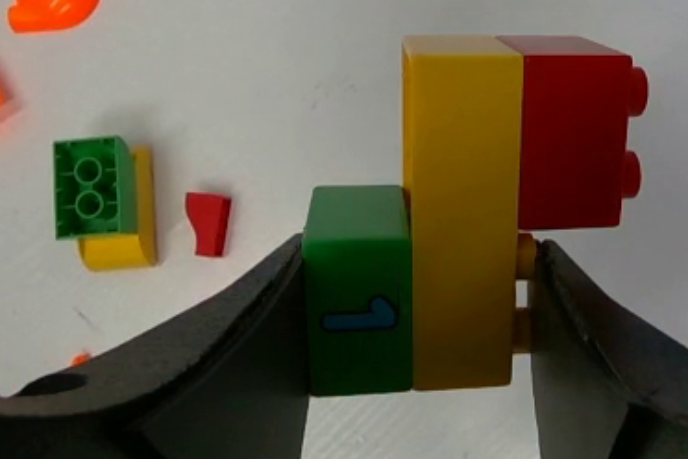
Operator: Which one's nearer, the yellow lego at (x=121, y=250) or the yellow brick at (x=463, y=80)? Tell me briefly.
Robot: the yellow brick
Operator: For the log: distance between the yellow brick at (x=463, y=80) and the yellow lego at (x=121, y=250)? In cm, please. Tell me briefly.
Robot: approx 30 centimeters
Operator: I'm about to grab the green curved brick at (x=93, y=167). How wide is it? In cm, please. Tell me briefly.
Robot: Best guess: 4 centimeters.
